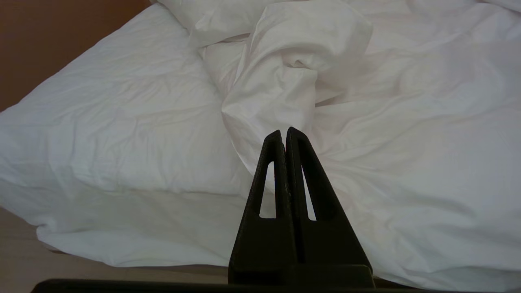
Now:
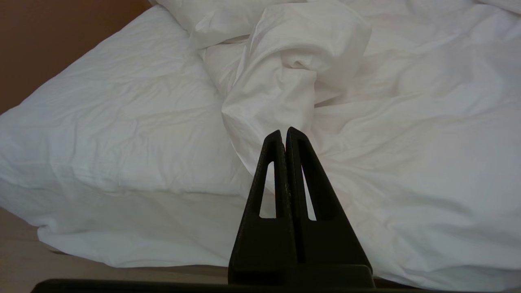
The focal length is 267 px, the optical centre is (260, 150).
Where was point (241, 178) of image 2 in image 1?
[241, 178]
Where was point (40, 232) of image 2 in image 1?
[39, 231]
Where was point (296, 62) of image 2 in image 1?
[297, 61]
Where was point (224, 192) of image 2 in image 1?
[223, 191]
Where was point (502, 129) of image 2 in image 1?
[504, 129]
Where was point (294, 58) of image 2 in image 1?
[295, 57]
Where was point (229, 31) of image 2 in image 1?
[229, 30]
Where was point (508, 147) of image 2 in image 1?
[510, 147]
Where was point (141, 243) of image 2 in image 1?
[140, 242]
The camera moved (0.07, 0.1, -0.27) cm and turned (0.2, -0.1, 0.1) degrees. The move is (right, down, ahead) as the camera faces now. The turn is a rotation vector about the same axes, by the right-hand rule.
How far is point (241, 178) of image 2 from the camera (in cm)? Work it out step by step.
In image 1: (241, 178)
Lens distortion: small
Without the rotation = (241, 178) rotated by (-0.2, 0.1, -0.1) degrees = (242, 179)
Parallax in x = 242 - 241 = 1 px, too small to triangulate
Depth by eye ~ 45.2 cm
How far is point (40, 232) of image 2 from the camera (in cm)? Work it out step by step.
In image 1: (39, 231)
Lens distortion: small
Without the rotation = (39, 231) rotated by (-0.2, 0.1, -0.1) degrees = (40, 232)
Parallax in x = 40 - 40 = 0 px, too small to triangulate
Depth by eye ~ 65.7 cm
